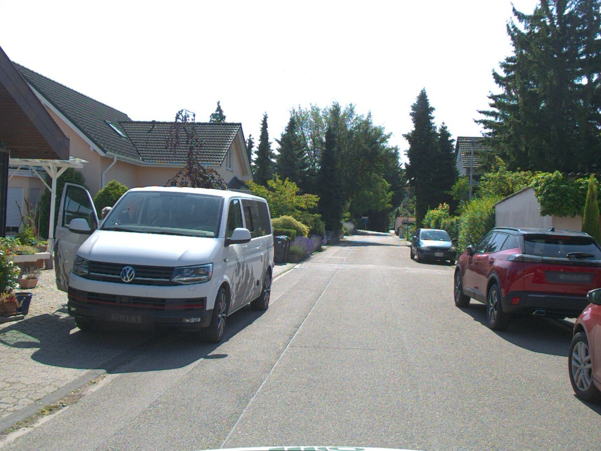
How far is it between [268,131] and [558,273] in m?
39.4

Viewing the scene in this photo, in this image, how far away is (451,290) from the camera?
47.3 ft

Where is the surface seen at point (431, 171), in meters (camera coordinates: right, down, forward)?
(10.87, -4.25, 50.88)

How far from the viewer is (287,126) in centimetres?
4832

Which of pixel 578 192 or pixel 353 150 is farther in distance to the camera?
pixel 353 150

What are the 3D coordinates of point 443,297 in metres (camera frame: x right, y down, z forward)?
(2.98, 1.43, 12.72)

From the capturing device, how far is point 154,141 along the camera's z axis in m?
32.7

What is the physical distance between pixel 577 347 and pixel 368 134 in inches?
1872

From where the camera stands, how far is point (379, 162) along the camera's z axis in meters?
53.9

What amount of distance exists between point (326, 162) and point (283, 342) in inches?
1667

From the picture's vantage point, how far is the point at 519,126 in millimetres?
37973

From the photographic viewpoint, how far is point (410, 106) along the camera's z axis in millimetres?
54034

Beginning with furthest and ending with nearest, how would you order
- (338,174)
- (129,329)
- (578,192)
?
(338,174), (578,192), (129,329)

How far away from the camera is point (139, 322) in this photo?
832 centimetres

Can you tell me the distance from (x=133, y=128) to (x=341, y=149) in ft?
77.9

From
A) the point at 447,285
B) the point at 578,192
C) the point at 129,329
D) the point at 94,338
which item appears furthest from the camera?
the point at 447,285

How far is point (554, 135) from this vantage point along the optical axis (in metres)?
37.0

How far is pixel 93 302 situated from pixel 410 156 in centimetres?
4767

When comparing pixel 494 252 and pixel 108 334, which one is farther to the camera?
pixel 494 252

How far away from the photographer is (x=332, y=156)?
48.8m

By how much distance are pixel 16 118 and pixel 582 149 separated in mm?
34998

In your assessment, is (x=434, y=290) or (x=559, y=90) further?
(x=559, y=90)

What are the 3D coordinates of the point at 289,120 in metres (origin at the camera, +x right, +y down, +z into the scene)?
(-0.93, -7.97, 48.16)
